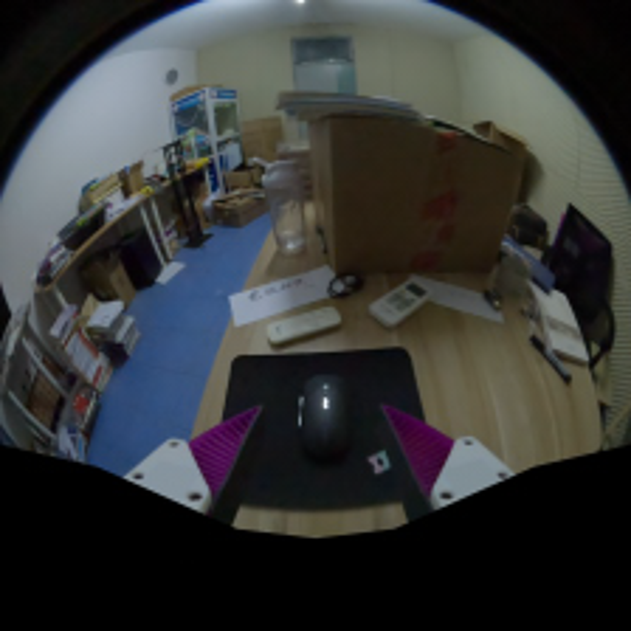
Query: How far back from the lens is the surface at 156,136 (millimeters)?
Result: 1844 mm
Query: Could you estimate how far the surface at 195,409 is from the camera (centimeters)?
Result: 100.9 cm
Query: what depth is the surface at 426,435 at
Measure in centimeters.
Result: 10.5 cm
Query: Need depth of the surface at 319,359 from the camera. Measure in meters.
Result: 0.343 m
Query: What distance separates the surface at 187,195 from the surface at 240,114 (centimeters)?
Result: 179.6 cm
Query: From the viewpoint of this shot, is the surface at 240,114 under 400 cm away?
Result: Yes
